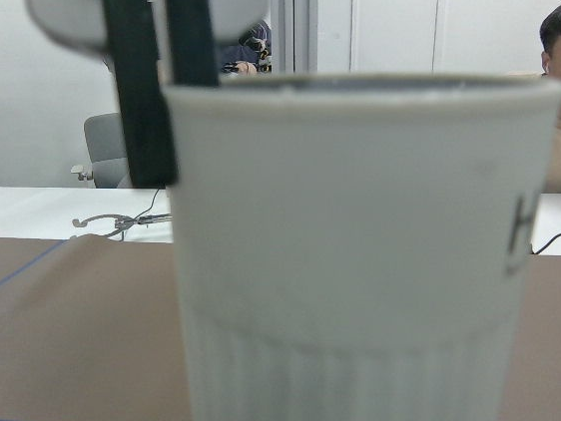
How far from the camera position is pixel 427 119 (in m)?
0.122

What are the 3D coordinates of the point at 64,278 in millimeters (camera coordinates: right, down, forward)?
(-300, 95, 636)

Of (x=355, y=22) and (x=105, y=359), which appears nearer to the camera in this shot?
(x=105, y=359)

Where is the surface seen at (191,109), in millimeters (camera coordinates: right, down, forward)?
(-25, -28, 128)

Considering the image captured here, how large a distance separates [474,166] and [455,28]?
253.4 centimetres

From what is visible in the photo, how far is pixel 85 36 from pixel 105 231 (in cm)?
93.1

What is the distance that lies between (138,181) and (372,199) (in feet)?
0.235

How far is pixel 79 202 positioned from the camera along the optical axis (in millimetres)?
1335

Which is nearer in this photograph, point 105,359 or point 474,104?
point 474,104

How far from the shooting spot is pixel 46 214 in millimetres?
1223

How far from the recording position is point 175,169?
5.67 inches

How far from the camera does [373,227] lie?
13.3cm

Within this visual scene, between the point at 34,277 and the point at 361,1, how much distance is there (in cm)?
219.3

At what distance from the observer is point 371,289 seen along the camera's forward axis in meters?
0.144

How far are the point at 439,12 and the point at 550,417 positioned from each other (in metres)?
2.345

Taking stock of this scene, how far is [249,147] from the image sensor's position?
12.4cm

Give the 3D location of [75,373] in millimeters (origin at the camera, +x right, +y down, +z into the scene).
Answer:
(-198, 157, 442)

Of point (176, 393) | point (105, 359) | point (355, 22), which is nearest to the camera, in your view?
point (176, 393)

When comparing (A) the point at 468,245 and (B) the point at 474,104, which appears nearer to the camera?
(B) the point at 474,104

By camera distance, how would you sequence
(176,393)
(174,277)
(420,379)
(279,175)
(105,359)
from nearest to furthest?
(279,175) < (420,379) < (176,393) < (105,359) < (174,277)

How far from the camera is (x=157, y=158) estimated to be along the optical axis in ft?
0.465

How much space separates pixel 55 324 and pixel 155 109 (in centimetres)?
47.4

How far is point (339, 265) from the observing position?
13.9 cm
